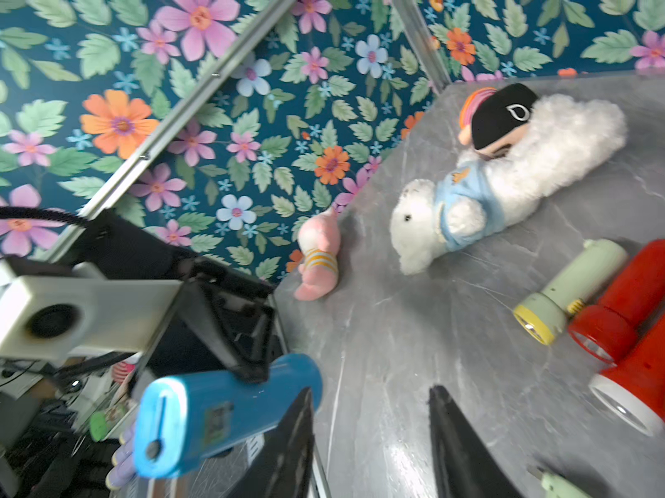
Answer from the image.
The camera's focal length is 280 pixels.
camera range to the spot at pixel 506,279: 34.9 cm
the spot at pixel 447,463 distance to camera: 7.2 cm
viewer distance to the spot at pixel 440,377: 34.7 cm
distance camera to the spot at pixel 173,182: 64.1 cm
